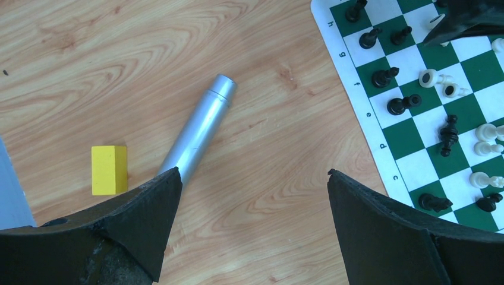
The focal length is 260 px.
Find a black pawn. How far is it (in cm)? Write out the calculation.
Position in the image: (397, 105)
Endpoints: (387, 108), (421, 101)
Size in the image = √((421 − 387)² + (108 − 101)²) = 35 px
True size ≈ 3.6 cm
Depth = focal length × true size / size in the image = 260 × 3.6 / 35 = 26.7 cm
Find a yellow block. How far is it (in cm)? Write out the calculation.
Position in the image: (109, 155)
Endpoints: (109, 145), (109, 194)
Size in the image = 194 − 145 = 49 px
True size ≈ 4.9 cm
Depth = focal length × true size / size in the image = 260 × 4.9 / 49 = 26.0 cm
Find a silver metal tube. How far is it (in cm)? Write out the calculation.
Position in the image: (184, 157)
Endpoints: (186, 122), (213, 137)
Size in the image = √((213 − 186)² + (137 − 122)²) = 31 px
True size ≈ 3.1 cm
Depth = focal length × true size / size in the image = 260 × 3.1 / 31 = 26.0 cm
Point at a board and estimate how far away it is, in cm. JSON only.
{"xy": [419, 172], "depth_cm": 27.8}
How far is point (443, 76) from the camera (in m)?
0.27
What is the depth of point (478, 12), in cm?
15.0
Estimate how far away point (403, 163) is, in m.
0.28
